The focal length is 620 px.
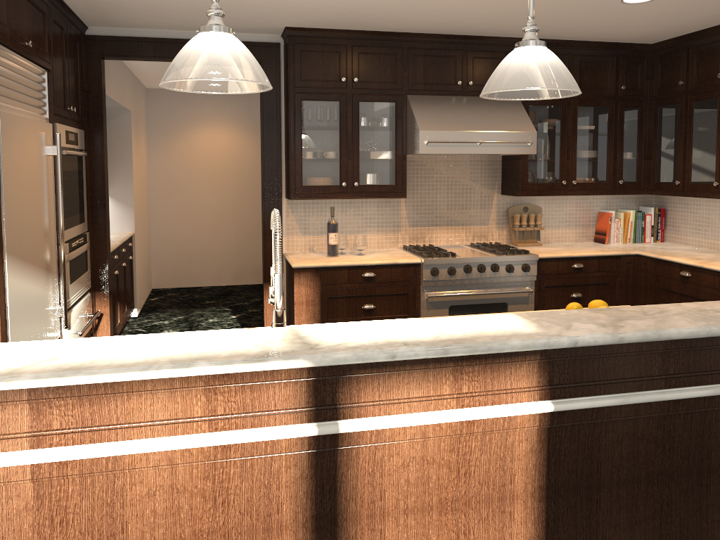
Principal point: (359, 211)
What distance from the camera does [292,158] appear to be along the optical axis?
15.0ft

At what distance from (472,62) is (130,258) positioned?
3867 millimetres

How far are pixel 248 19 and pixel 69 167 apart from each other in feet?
5.01

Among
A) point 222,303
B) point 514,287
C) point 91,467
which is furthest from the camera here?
point 222,303

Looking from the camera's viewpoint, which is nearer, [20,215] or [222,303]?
[20,215]

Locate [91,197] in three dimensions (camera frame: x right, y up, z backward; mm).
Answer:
(-1966, 98, -4549)

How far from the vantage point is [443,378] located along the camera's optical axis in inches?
67.5

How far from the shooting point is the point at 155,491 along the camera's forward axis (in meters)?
1.56

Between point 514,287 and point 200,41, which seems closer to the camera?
point 200,41

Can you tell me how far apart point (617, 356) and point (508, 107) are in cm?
326

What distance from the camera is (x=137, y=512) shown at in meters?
1.55

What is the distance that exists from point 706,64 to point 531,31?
11.1 ft

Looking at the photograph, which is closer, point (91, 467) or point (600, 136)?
point (91, 467)

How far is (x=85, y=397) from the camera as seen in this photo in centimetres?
150

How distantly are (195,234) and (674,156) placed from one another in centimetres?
573

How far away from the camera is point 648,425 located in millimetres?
1875

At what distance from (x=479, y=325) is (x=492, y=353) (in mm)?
182

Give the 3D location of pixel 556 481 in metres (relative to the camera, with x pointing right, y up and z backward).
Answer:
(0.58, -0.79, -1.82)

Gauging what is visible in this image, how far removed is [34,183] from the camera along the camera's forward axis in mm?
3149

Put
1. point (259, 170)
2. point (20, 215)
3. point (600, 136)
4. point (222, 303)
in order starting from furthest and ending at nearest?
point (259, 170) > point (222, 303) > point (600, 136) > point (20, 215)

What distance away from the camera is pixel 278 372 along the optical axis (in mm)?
1601

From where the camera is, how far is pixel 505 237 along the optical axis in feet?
17.5

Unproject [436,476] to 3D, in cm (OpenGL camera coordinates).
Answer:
(21, -74, -173)
